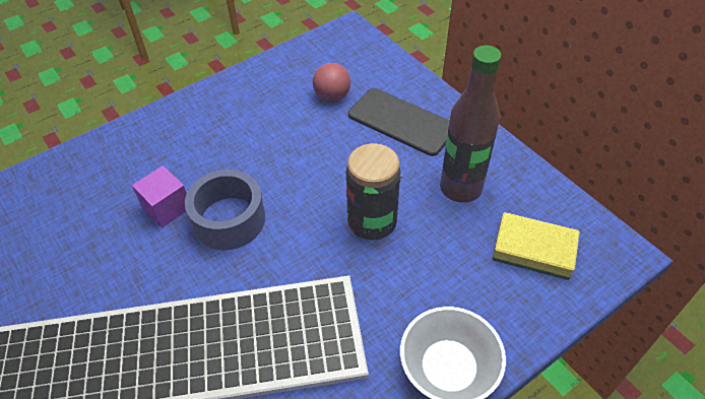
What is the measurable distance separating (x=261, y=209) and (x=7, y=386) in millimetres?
352

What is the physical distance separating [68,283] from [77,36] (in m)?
2.076

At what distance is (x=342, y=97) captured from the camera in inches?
38.13

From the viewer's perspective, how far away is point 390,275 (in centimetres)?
78.3

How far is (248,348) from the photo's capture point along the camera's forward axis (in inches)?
27.78

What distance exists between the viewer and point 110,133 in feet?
3.105

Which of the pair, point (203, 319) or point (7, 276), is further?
point (7, 276)

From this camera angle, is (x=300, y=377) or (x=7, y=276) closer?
(x=300, y=377)

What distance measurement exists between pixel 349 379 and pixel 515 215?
30.2 cm

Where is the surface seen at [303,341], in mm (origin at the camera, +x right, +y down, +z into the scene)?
(-57, 163, 710)

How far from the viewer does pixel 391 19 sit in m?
2.575

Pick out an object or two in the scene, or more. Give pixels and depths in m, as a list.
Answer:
- ball (331, 82): 0.938 m
- sponge (536, 246): 0.778 m
- phone (401, 121): 0.943 m
- jar (373, 191): 0.734 m

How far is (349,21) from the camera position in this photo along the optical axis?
3.653ft

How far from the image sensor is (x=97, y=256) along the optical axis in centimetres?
80.6

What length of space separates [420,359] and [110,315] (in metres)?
0.371

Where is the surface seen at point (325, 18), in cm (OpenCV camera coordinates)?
(-11.3, -75.7, 258.6)

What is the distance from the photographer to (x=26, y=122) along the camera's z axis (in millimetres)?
2226

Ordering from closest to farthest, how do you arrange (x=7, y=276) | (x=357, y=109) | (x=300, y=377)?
(x=300, y=377) → (x=7, y=276) → (x=357, y=109)
